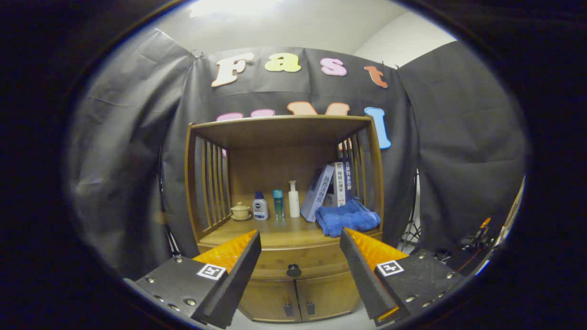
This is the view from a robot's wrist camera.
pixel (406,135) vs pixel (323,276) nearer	pixel (323,276)
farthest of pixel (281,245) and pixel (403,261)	pixel (281,245)
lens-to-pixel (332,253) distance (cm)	35
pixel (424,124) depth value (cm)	84
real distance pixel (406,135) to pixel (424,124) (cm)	24
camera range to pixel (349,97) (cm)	86
